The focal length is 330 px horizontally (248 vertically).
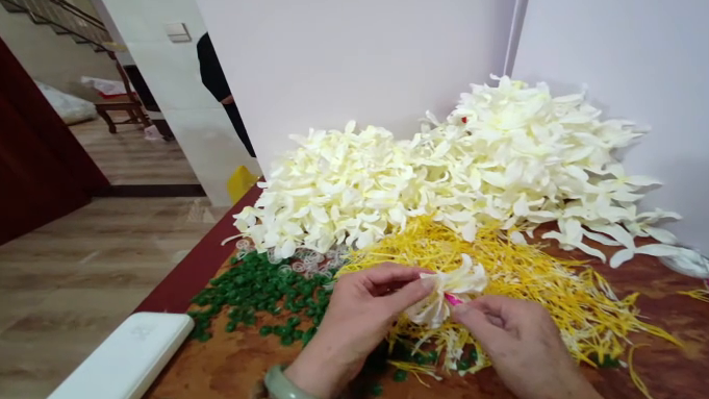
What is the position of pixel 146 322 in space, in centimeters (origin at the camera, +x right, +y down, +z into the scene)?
(-21.0, 16.3, 39.9)

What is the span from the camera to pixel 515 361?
0.24 meters

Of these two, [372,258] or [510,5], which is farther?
[510,5]

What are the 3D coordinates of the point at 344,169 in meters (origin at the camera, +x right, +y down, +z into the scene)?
(-0.013, -0.059, 0.476)

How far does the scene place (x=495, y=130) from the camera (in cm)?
40.8

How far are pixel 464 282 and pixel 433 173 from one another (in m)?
0.26

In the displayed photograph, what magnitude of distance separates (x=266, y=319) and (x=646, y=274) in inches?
18.19

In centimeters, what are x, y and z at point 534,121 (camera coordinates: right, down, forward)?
(23.3, -13.1, 38.3)

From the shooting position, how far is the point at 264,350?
1.249ft

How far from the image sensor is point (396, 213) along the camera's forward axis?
0.45 metres

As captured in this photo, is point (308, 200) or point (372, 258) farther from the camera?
point (308, 200)

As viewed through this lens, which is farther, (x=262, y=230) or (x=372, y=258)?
(x=262, y=230)

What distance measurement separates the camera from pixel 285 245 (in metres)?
0.49

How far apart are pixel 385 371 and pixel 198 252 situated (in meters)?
0.34

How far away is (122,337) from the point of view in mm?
386

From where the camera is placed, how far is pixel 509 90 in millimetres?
438

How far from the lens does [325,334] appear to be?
269mm

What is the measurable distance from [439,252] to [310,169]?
23.8cm

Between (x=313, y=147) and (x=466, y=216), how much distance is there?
261 millimetres

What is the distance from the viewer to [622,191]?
0.44 metres

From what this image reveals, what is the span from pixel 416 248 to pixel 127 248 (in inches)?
82.27
